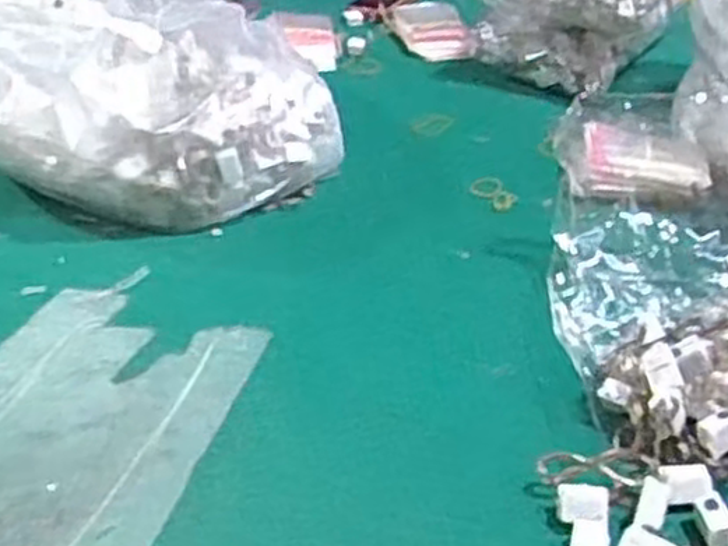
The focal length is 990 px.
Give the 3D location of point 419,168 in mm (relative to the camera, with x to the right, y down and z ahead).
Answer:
(53, -100, 940)

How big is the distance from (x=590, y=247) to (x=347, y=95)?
43.8 centimetres

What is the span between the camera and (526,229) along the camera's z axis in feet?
2.734

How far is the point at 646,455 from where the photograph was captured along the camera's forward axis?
1.917 ft

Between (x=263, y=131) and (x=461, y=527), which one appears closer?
(x=461, y=527)

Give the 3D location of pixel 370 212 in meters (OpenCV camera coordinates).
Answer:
(0.006, -0.053, 0.868)

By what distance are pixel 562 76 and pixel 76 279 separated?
22.65 inches

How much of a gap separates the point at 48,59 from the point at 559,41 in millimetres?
550

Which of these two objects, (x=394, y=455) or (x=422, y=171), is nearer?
(x=394, y=455)

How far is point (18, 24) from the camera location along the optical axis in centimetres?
82.5

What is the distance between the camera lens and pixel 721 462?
59.8 centimetres

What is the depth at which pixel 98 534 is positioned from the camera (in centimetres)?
56.2

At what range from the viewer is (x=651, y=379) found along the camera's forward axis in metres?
0.619

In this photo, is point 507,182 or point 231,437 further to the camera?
point 507,182

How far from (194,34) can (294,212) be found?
183 mm

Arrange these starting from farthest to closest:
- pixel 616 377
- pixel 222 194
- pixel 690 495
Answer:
pixel 222 194, pixel 616 377, pixel 690 495

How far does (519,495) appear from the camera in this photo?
1.932ft

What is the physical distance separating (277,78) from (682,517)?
50.0 centimetres

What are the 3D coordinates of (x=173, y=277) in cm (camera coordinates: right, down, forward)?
(-14.8, 0.3, 77.8)

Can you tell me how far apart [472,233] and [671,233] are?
16.3cm

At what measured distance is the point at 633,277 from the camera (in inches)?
28.68

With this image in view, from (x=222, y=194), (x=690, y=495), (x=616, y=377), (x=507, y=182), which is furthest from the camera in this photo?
(x=507, y=182)

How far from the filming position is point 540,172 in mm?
926
